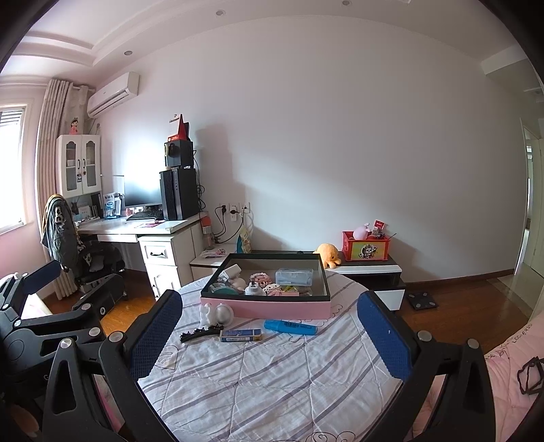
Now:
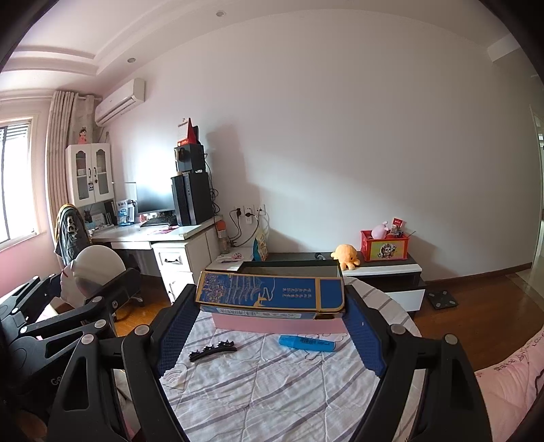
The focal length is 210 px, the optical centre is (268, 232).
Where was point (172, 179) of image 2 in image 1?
[161, 173]
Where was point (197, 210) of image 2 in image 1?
[183, 205]
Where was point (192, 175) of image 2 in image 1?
[181, 170]
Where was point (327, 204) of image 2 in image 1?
[310, 204]
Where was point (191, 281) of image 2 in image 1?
[175, 275]
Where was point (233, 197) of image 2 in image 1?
[219, 194]
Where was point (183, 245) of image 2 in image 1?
[168, 239]
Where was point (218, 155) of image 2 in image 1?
[206, 152]
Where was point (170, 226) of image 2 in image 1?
[156, 220]
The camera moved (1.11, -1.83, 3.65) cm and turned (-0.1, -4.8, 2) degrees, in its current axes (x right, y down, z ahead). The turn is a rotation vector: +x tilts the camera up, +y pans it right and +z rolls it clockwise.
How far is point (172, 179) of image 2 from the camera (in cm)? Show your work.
In image 1: (161, 173)
Lens distortion: too large to triangulate
Depth by eye ≈ 132.4 cm
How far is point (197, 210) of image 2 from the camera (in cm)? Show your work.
In image 1: (183, 205)
Lens distortion: small
With the camera's turn undone = (183, 205) rotated by (0.1, 4.8, -2) degrees = (202, 208)
Disparity in x = 202 - 197 = 5 px, too small to triangulate
Depth by eye ≈ 140.3 cm
